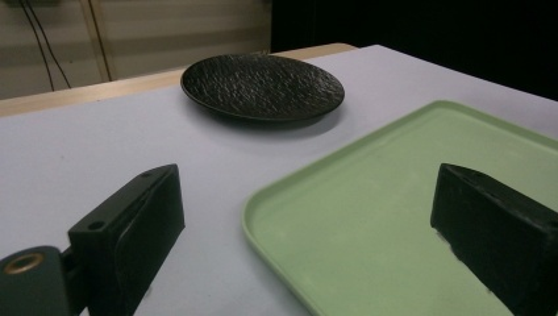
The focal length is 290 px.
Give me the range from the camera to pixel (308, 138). 12.4 in.
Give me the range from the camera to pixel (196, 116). 12.9 in.
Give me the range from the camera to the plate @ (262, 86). 15.5 in.
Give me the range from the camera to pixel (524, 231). 2.5 in.
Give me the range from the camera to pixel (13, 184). 8.6 in.
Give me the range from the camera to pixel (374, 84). 18.5 in.
